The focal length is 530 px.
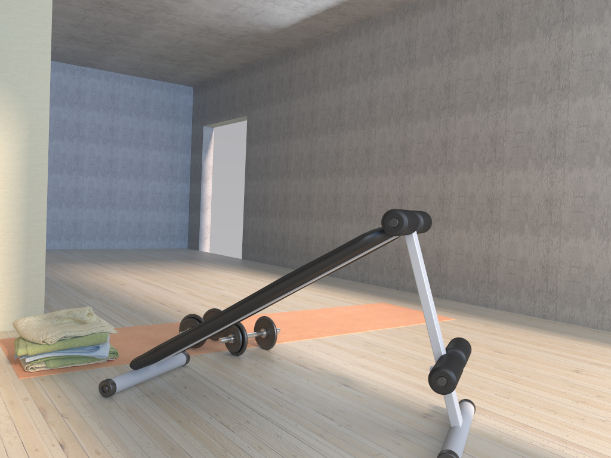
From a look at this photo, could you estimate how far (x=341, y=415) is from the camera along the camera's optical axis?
6.24 feet

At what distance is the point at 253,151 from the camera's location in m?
7.40

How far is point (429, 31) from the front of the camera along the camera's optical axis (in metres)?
4.88

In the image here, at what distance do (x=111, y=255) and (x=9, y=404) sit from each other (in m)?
5.69

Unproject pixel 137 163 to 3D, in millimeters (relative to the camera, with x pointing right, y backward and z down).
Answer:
(-2718, -8563, -1067)

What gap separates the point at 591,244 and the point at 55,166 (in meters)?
7.13

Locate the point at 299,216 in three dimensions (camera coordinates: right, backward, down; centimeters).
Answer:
(-8, -651, -16)

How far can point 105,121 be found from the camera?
8.24 meters

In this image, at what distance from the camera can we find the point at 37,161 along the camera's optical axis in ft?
9.70

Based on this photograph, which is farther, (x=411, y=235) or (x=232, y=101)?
(x=232, y=101)

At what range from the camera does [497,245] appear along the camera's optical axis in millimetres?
4287

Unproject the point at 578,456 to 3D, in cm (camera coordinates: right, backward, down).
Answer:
(85, -165, 71)

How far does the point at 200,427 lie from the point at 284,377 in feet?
2.03

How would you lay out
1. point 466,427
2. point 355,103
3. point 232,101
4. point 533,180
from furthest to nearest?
point 232,101 → point 355,103 → point 533,180 → point 466,427

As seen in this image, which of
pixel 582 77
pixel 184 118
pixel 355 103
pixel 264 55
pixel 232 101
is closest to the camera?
pixel 582 77

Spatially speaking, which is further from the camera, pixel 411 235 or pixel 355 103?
pixel 355 103

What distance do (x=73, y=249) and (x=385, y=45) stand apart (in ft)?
18.0

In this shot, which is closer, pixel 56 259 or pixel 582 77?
pixel 582 77

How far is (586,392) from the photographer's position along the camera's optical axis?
2.28 meters

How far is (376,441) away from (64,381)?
1.28 m

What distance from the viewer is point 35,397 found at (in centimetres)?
195

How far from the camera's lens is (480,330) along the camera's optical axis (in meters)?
3.47

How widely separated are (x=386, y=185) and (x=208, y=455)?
4.06 m
